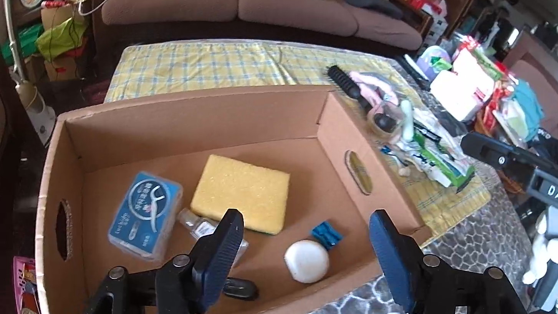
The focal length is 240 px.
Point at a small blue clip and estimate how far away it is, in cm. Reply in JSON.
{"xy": [327, 235], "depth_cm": 26.9}
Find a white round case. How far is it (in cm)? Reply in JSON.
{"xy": [306, 261], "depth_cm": 23.0}
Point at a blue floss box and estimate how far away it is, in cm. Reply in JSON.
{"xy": [146, 213], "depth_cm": 19.0}
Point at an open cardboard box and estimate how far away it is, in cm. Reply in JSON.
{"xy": [346, 137], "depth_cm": 30.6}
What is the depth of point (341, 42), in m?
1.153
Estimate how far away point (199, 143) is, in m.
0.282
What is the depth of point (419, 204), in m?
0.365
